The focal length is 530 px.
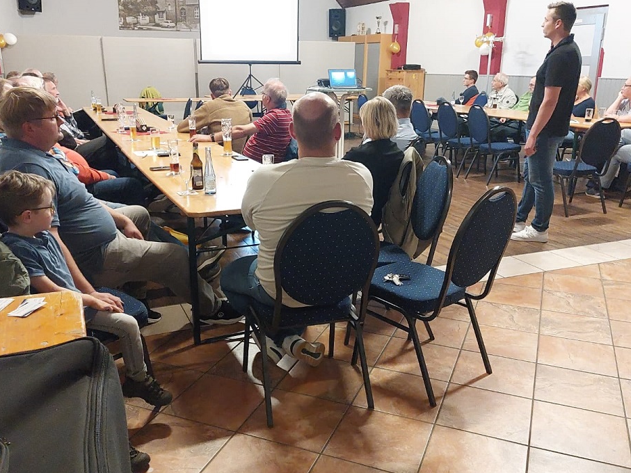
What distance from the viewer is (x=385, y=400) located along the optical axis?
211 cm

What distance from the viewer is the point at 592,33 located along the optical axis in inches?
298

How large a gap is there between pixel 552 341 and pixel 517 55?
723 centimetres

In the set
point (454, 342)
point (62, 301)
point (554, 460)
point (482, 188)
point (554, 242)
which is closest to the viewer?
point (62, 301)

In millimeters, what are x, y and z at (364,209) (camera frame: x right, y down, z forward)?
(180, -102, 1984)

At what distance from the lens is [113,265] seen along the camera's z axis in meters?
2.36

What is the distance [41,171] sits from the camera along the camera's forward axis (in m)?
2.07

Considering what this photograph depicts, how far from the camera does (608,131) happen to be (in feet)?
15.2

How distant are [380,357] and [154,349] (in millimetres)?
1045

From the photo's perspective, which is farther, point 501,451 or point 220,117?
point 220,117

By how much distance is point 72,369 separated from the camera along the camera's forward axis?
2.28 ft

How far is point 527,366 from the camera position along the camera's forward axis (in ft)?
7.78

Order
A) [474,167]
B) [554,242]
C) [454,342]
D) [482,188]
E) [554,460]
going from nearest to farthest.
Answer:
[554,460], [454,342], [554,242], [482,188], [474,167]

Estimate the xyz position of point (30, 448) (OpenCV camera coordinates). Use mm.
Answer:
(-312, 232, 572)

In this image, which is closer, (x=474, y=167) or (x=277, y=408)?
(x=277, y=408)

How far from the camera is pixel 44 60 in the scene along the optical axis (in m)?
8.69

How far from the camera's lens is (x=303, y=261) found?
1766 millimetres

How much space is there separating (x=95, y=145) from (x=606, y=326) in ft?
13.8

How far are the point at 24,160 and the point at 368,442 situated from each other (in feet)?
5.53

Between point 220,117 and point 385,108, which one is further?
point 220,117

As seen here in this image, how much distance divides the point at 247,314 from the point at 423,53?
9676mm

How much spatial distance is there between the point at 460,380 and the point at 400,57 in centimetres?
1003

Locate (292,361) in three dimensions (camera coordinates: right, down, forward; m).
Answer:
(-0.10, 0.56, 2.39)
